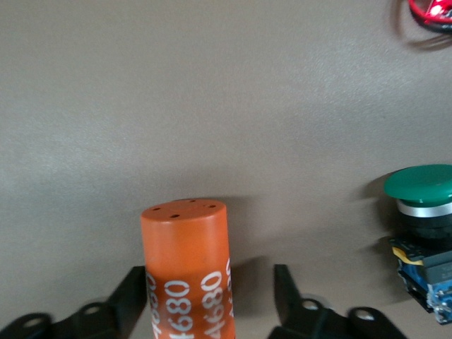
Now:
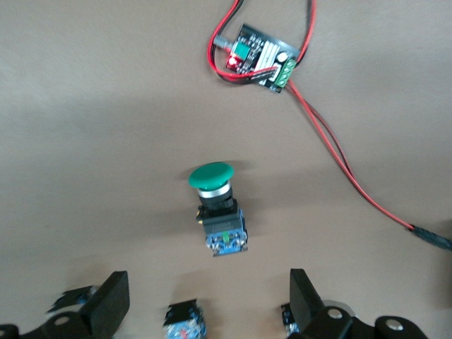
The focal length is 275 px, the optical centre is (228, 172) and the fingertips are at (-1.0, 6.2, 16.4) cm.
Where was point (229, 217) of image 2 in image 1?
out of view
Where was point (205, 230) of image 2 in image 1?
[431, 276]
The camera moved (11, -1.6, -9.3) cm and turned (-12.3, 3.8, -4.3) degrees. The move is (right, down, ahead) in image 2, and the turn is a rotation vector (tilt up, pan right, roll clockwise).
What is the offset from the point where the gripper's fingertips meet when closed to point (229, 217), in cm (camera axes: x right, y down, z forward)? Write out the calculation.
In image 1: out of view, so can't triangulate
Depth ≈ 23.4 cm
Right of the camera = (x − centre x) × depth ÷ focal length = (229 − 228) × 23.4 ÷ 275 = 0.1 cm
Down from the camera = (y − centre y) × depth ÷ focal length = (217 − 172) × 23.4 ÷ 275 = 3.8 cm
Offset = (right, down, depth) − fingertips = (0.1, 3.8, 23.4) − (-1.0, 6.2, 16.4) = (1.1, -2.4, 7.0) cm
Is that point where the fingertips would close? no
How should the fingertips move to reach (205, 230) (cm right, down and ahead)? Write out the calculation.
In image 1: (431, 276)
Lens distortion: small
Without the rotation = (431, 276) rotated by (12.3, -3.8, 4.3) degrees = (388, 222)
Shift in x = 388 − 205 = 183 px
Pixels from centre = 388 − 228 = 160 px
Depth = (focal length × move right − pixels from centre × move ahead) ÷ shift = (275 × 11 − 160 × (-9.3)) ÷ 183 = (3025 − (-1488)) ÷ 183 = 4513 ÷ 183 = 24.7 cm
Right of the camera = (x − centre x) × depth ÷ focal length = (205 − 228) × 24.7 ÷ 275 = -2.1 cm
Down from the camera = (y − centre y) × depth ÷ focal length = (230 − 172) × 24.7 ÷ 275 = 5.2 cm
Offset = (right, down, depth) − fingertips = (-2.1, 5.2, 24.7) − (-1.0, 6.2, 16.4) = (-1.1, -1.0, 8.3) cm
Is that point where the fingertips would close? no
